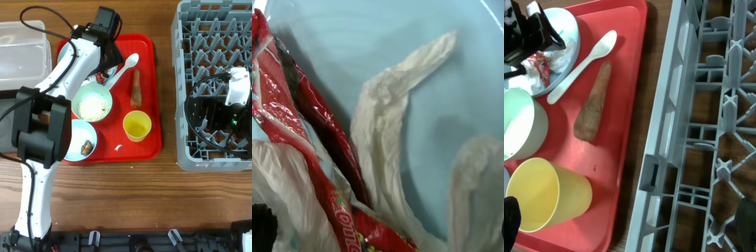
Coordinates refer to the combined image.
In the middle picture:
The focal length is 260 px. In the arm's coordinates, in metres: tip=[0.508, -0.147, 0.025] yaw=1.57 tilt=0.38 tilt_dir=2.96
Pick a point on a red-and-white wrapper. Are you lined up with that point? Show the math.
Red-and-white wrapper: at (287, 135)
Going straight down, the gripper lands at: (387, 218)
Error right in the picture ≈ -0.039 m
Error up in the picture ≈ 0.029 m
Picture right, in the arm's axes = (cos(yaw), sin(yaw)) = (cos(1.57), sin(1.57)) = (0.001, 1.000)
Picture up, in the arm's axes = (-sin(yaw), cos(yaw)) = (-1.000, 0.001)
Move = error right · picture right + error up · picture up = -0.039 · (0.001, 1.000) + 0.029 · (-1.000, 0.001) = (-0.029, -0.039) m
Target = tip + move = (0.508, -0.147) + (-0.029, -0.039) = (0.479, -0.186) m
Length of the move = √((-0.029)² + (-0.039)²) = 0.049 m
Lined up (within 0.02 m)? 0.049 ≥ 0.02, so no
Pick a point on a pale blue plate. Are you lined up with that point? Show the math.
Pale blue plate: at (467, 57)
Going straight down, the gripper lands at: (387, 218)
Error right in the picture ≈ 0.038 m
Error up in the picture ≈ 0.064 m
Picture right, in the arm's axes = (cos(yaw), sin(yaw)) = (cos(1.57), sin(1.57)) = (0.001, 1.000)
Picture up, in the arm's axes = (-sin(yaw), cos(yaw)) = (-1.000, 0.001)
Move = error right · picture right + error up · picture up = 0.038 · (0.001, 1.000) + 0.064 · (-1.000, 0.001) = (-0.064, 0.038) m
Target = tip + move = (0.508, -0.147) + (-0.064, 0.038) = (0.444, -0.109) m
Length of the move = √((-0.064)² + 0.038²) = 0.074 m
Lined up (within 0.02 m)? 0.074 ≥ 0.02, so no
